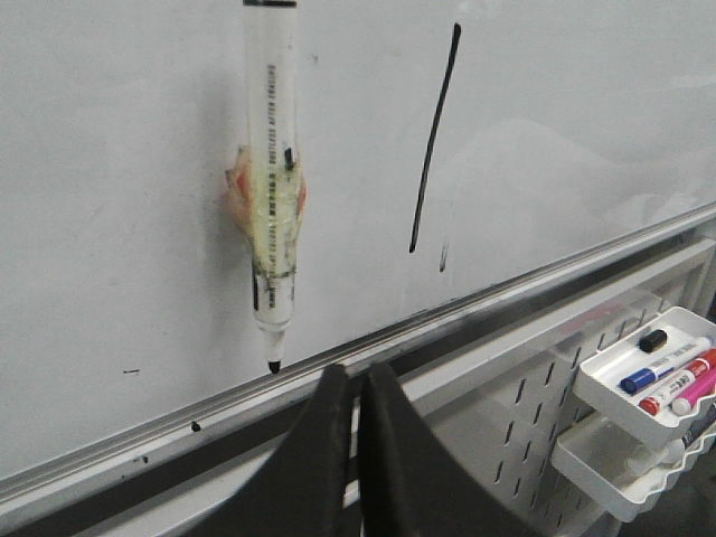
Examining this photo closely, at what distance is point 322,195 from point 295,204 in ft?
0.122

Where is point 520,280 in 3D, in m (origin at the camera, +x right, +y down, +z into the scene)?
(0.103, 0.022, 0.350)

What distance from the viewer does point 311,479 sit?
0.236 ft

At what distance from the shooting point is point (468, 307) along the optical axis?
0.321 m

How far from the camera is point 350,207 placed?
0.234 metres

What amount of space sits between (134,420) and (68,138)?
10.7 cm

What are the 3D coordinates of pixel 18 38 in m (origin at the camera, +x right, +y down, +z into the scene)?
(-0.086, -0.053, 0.141)

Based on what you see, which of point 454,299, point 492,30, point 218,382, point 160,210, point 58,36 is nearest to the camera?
point 58,36

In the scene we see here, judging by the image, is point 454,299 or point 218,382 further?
point 454,299

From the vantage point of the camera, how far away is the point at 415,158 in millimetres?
248

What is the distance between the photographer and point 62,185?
160 mm

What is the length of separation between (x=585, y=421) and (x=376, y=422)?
0.536 meters

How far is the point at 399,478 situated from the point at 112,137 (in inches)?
5.31

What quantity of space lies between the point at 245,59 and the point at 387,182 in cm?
9.4

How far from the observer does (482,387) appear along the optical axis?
1.268 feet

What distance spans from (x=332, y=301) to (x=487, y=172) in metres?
0.107

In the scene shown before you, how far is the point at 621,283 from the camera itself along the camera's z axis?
0.469 m

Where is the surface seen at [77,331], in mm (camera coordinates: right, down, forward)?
(-90, 27, 179)

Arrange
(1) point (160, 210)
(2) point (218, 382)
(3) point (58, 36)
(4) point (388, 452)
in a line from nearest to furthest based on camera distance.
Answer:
(4) point (388, 452) → (3) point (58, 36) → (1) point (160, 210) → (2) point (218, 382)

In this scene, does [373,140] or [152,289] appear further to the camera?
[373,140]

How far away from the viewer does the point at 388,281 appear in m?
0.268

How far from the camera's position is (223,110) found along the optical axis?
0.596ft

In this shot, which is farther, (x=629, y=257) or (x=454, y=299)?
(x=629, y=257)
